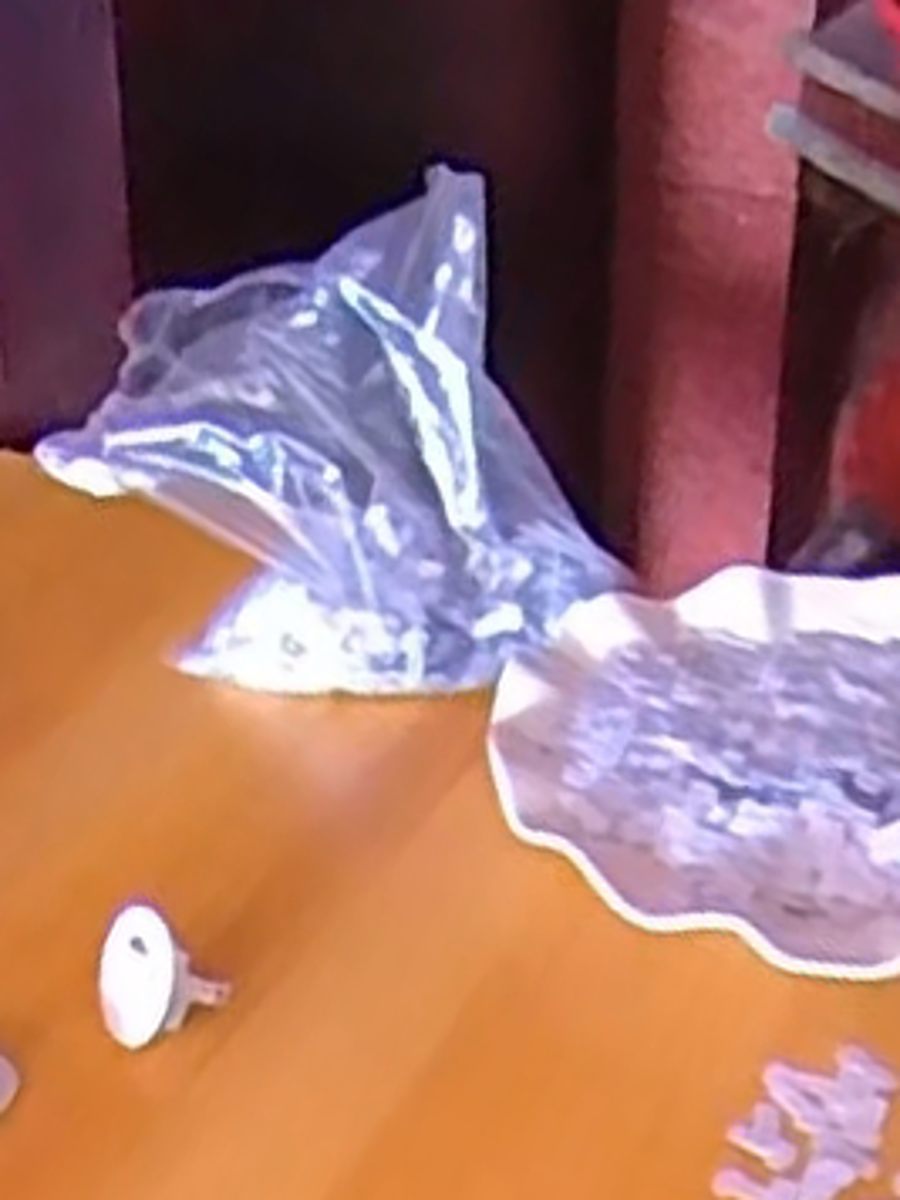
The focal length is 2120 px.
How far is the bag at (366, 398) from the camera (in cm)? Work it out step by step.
Edges: (36, 460), (488, 262)
Actual size ≈ 15.5 cm
Size in the image = sqrt((488 - 36)^2 + (460 - 262)^2) = 493 px
Distance from the camera = focal length * actual size / size in the image = 2120 * 15.5 / 493 = 66.7 cm
